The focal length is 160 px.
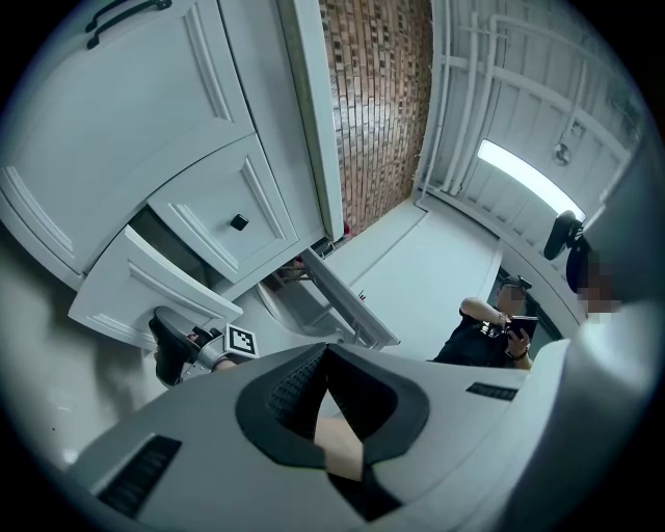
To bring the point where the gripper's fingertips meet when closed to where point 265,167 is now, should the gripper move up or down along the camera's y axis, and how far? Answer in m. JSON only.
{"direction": "up", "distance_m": 0.239}

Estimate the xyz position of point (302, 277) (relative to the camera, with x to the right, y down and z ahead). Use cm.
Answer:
(-20.1, 10.1, 106.2)

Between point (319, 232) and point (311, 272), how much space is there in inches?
19.12

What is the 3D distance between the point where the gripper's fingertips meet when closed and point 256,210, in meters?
0.315

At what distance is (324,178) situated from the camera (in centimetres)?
32.4

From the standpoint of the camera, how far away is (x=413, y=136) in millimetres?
1095

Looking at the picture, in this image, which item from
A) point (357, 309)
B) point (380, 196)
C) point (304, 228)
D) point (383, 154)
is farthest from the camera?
point (380, 196)

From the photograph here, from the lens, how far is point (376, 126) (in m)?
0.828

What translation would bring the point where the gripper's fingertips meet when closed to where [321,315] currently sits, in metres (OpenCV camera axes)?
(-0.081, 0.305, 0.934)

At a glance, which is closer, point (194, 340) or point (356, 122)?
point (194, 340)

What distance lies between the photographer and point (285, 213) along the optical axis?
1.181 feet

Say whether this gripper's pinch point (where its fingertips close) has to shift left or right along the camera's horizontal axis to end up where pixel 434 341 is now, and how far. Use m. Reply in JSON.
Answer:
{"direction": "right", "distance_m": 0.720}

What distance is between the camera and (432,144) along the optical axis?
1246mm

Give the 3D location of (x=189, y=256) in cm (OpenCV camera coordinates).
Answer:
(-29.8, -1.5, 26.2)

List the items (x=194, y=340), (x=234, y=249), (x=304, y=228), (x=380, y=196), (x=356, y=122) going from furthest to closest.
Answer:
(x=380, y=196) > (x=356, y=122) > (x=304, y=228) > (x=234, y=249) > (x=194, y=340)

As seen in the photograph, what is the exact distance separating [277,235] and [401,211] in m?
1.568

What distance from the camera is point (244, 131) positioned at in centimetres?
19.8

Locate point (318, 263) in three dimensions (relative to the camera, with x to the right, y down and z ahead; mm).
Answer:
(-64, 1, 721)

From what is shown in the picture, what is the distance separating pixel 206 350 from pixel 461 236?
1954 millimetres

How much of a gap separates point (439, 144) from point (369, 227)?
1274 mm

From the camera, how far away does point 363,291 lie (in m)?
1.186

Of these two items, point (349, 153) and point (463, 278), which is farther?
point (463, 278)

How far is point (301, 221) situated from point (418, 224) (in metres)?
1.445

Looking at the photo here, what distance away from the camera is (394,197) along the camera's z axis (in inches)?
59.69

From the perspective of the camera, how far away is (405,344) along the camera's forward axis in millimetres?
955

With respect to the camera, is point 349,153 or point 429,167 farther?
point 429,167

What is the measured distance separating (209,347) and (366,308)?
500 mm
